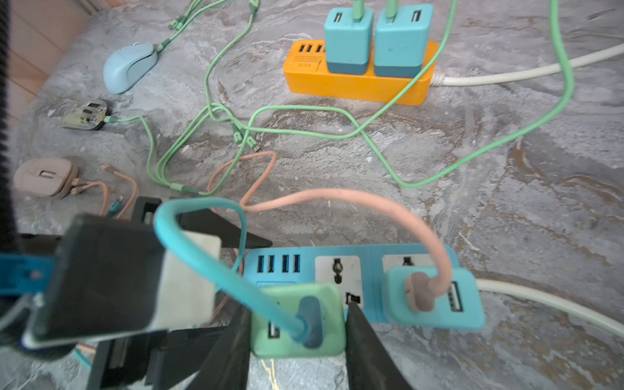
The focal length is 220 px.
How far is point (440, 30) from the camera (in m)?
0.256
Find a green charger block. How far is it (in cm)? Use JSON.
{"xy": [274, 344], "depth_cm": 8.3}
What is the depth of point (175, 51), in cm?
39.8
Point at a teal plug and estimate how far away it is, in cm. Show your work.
Location: (401, 33)
Opposite edges: (375, 38), (427, 41)
Size in the image = √((427 − 375)² + (41 − 38)²) = 52 px
Real size ≈ 4.1 cm
Distance = focal length × real size / size in the image = 220 × 4.1 / 52 = 17.3 cm
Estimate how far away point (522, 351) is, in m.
0.147
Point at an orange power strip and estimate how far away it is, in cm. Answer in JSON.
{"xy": [310, 79], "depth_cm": 25.0}
